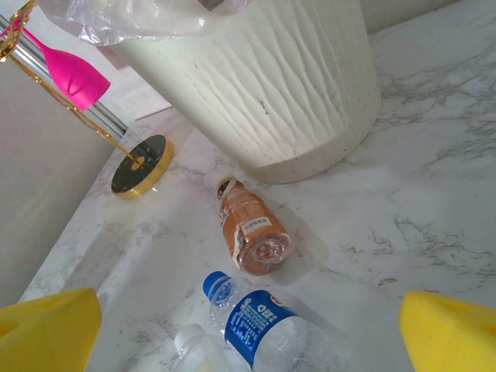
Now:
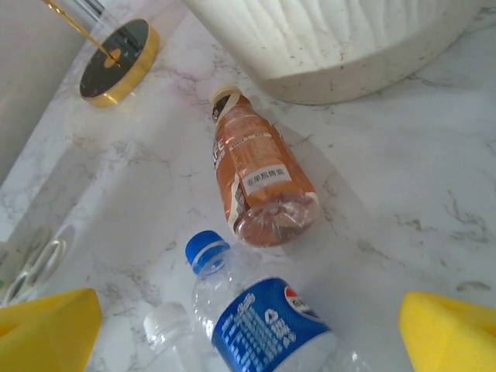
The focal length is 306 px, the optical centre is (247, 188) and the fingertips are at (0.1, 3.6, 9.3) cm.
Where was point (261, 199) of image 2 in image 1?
[254, 236]
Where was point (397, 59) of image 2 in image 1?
[329, 151]
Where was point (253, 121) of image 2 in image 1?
[247, 194]
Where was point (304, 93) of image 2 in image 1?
[277, 176]
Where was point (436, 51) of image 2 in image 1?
[353, 145]
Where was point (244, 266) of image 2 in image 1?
[244, 286]
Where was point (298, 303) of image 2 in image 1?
[279, 302]
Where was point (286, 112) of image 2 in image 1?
[267, 190]
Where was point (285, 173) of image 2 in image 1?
[268, 221]
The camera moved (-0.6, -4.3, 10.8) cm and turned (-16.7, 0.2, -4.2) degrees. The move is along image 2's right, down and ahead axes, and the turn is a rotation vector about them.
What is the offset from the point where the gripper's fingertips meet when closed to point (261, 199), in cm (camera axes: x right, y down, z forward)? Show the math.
Match in image 1: (254, 236)
Lens distortion: small
Without the rotation = (254, 236) rotated by (16.7, -0.2, 4.2) degrees = (253, 147)
Shift in y = 147 - 199 = -52 px
Pixels from centre = 147 - 188 = -41 px
Depth = (focal length * move down - pixels from centre * move ahead) / shift = (306 * (-4.3) - (-41) * 10.8) / (-52) = (-1315.8 - (-442.8)) / (-52) = -873 / (-52) = 16.8 cm
Right of the camera = (x - centre x) * depth / focal length = (261 - 247) * 16.8 / 306 = 0.8 cm
Down from the camera = (y - centre y) * depth / focal length = (199 - 188) * 16.8 / 306 = 0.6 cm
From the fingertips = (right, down, depth) - fingertips = (0.8, 0.6, 16.8) - (0.1, 3.6, 9.3) = (0.7, -3.0, 7.5) cm
Is that point where the fingertips would close? no
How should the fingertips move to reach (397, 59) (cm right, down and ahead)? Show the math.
Match in image 1: (329, 151)
Lens distortion: small
Without the rotation = (329, 151) rotated by (16.7, -0.2, 4.2) degrees = (340, 61)
Shift in x = 340 - 397 = -57 px
Pixels from centre = 340 - 247 = 93 px
Depth = (focal length * move right - pixels from centre * move ahead) / shift = (306 * (-0.6) - 93 * 10.8) / (-57) = (-183.6 - 1004.4) / (-57) = -1188 / (-57) = 20.8 cm
Right of the camera = (x - centre x) * depth / focal length = (397 - 247) * 20.8 / 306 = 10.2 cm
Down from the camera = (y - centre y) * depth / focal length = (59 - 188) * 20.8 / 306 = -8.8 cm
From the fingertips = (right, down, depth) - fingertips = (10.2, -8.8, 20.8) - (0.1, 3.6, 9.3) = (10.1, -12.4, 11.5) cm
Is that point where the fingertips would close? no
